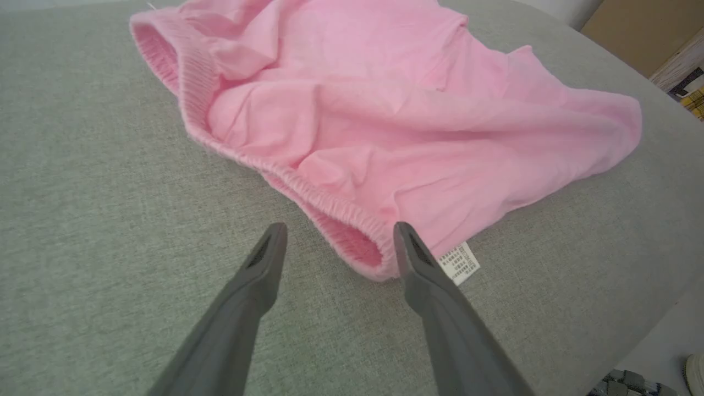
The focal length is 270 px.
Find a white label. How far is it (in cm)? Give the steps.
Pixel: (458, 263)
Edge pixels: (451, 250), (468, 277)
Span in the image = sqrt((468 - 451)^2 + (277 - 250)^2) = 32 px
Actual span ≈ 1.8 cm
Depth = focal length * actual span / span in the image = 270 * 1.8 / 32 = 15.2 cm
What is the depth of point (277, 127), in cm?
15.4
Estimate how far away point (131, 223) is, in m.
0.13
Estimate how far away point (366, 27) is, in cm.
22.9
